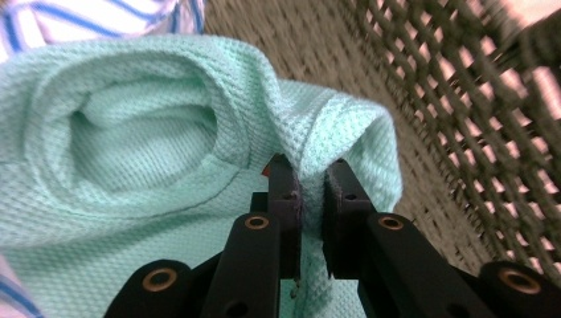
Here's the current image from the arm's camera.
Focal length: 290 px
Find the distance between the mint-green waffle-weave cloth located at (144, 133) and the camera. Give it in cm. The camera is 10.6 centimeters from the mint-green waffle-weave cloth located at (144, 133).
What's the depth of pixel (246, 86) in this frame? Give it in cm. Roughly 9.9 centimeters from the viewpoint.
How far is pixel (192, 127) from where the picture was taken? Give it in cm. It's roughly 11.3 centimeters from the lens.
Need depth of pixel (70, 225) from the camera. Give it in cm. The depth is 8.8 centimeters.
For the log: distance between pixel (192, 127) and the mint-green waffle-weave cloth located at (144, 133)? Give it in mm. About 17 millimeters, straight-line.
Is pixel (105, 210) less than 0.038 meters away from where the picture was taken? no
